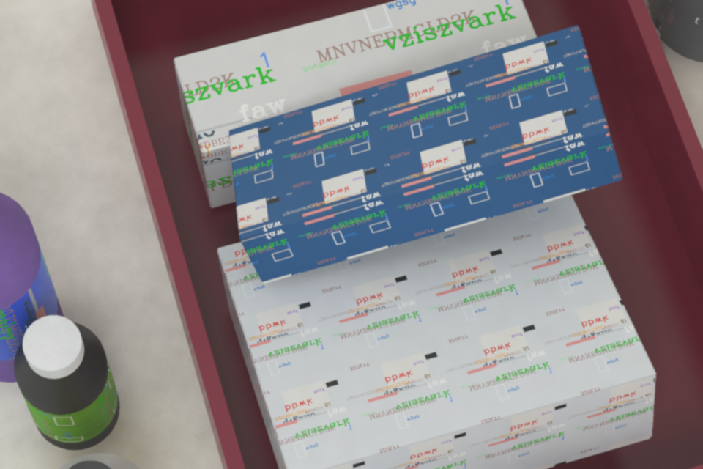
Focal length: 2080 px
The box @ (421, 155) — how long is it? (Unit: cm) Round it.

20 centimeters

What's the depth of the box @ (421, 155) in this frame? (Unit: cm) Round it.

110 centimeters

